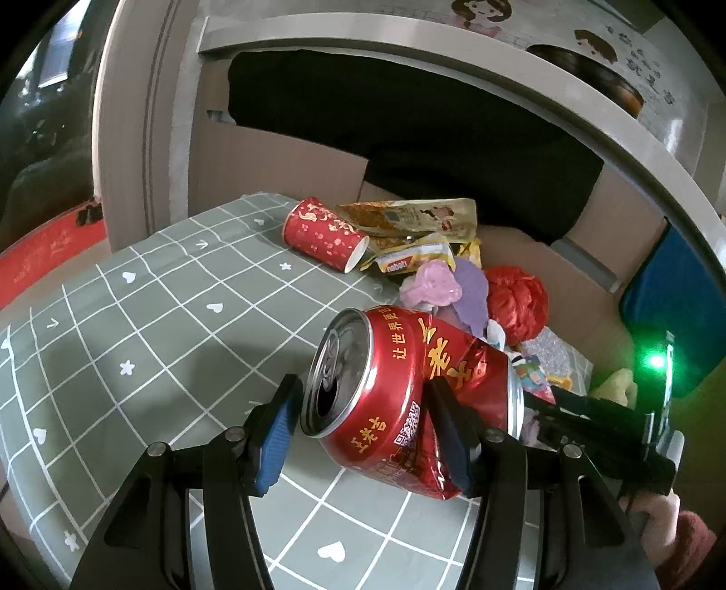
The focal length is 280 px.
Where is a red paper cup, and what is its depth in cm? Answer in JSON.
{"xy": [325, 233], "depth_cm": 29.2}
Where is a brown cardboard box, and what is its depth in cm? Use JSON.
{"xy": [282, 164], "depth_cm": 44.7}
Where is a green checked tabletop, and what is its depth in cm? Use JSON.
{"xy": [135, 327], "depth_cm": 17.6}
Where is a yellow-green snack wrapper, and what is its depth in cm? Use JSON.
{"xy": [418, 215], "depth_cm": 31.4}
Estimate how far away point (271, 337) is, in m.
0.221
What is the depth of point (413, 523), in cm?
13.7
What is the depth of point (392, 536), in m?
0.127
